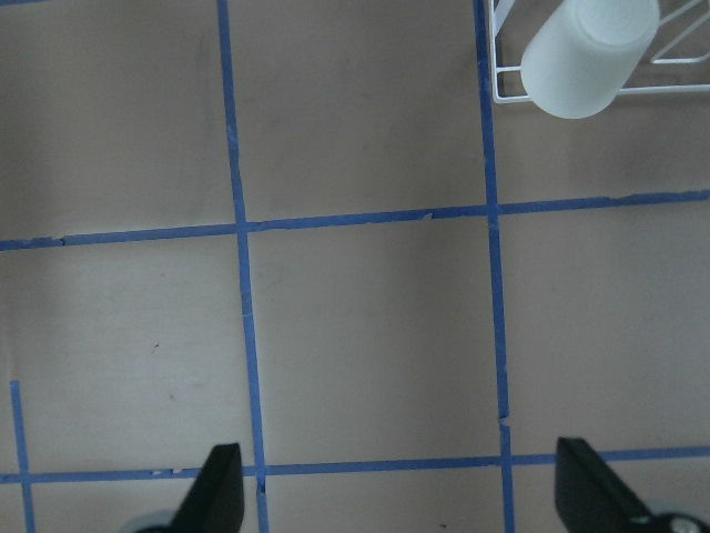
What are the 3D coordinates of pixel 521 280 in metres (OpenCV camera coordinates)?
(0.154, 0.013, 0.484)

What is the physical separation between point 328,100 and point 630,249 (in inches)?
12.30

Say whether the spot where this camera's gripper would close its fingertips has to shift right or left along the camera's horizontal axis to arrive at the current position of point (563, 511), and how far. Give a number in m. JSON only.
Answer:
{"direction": "right", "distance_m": 0.044}

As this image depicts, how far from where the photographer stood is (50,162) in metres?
0.508

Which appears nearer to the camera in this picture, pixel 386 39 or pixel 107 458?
pixel 386 39

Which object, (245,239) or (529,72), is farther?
(245,239)

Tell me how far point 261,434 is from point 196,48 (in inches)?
14.92

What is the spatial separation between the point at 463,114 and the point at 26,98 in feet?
1.399

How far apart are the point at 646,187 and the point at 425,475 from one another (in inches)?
13.42

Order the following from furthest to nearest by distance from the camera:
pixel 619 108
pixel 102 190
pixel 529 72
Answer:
pixel 102 190
pixel 619 108
pixel 529 72

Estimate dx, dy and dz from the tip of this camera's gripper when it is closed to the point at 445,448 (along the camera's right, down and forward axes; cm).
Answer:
(7.3, 11.7, 33.8)

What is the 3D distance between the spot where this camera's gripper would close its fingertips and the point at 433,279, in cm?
33.8

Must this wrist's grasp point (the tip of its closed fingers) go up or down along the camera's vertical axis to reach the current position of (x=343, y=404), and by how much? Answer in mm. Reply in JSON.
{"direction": "down", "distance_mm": 77}

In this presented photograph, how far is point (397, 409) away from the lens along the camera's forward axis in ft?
1.637

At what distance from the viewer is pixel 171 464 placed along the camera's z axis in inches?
20.39

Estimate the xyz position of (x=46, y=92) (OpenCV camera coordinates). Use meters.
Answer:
(-0.306, -0.171, 0.504)

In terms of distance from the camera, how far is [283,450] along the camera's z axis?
0.509 meters

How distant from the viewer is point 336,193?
49.1 cm

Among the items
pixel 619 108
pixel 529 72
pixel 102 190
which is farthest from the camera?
pixel 102 190

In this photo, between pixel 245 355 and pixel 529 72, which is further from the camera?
pixel 245 355

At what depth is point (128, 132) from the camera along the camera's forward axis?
1.644ft

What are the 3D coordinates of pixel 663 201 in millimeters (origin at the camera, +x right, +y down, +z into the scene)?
(281, -60, 471)

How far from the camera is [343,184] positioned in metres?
0.490

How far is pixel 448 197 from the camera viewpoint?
19.06 inches

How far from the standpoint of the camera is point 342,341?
0.499 m

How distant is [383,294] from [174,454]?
264 mm

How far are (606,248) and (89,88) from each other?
0.516 m
